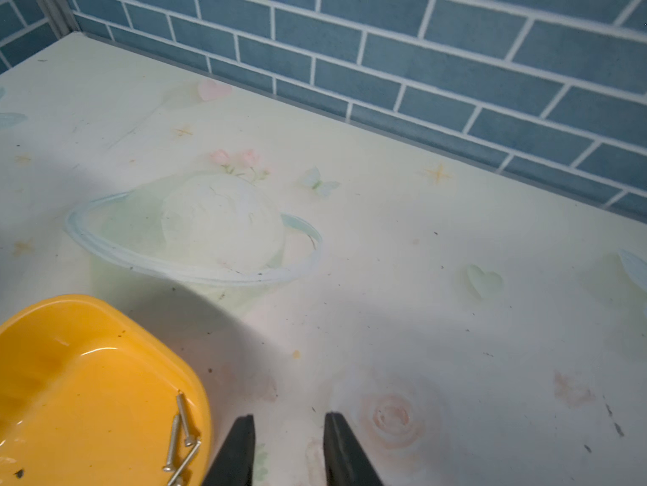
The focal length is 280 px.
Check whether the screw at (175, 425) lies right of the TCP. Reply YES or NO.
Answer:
NO
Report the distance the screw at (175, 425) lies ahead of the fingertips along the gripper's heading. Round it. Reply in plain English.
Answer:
It's 8 cm.
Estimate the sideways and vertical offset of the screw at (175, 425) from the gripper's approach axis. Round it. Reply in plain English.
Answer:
The gripper should go 8 cm left and 11 cm down.
